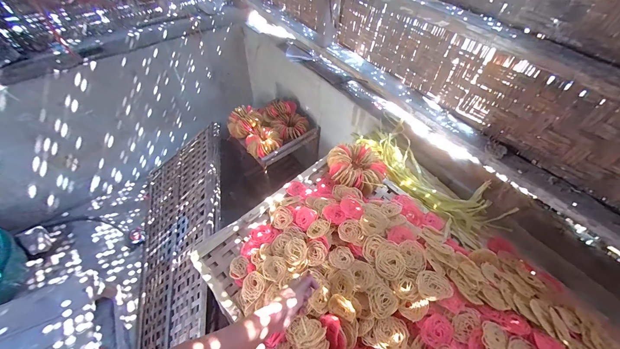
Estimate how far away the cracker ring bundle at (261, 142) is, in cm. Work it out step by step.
Endpoints: (247, 151), (278, 132)
Real span: about 17.7 cm
Apparent span = sqrt((278 - 247)^2 + (151 - 132)^2) = 36 px
Focal length: about 260 px
Depth = focal length * real span / apparent span = 260 * 17.7 / 36 = 127.8 cm
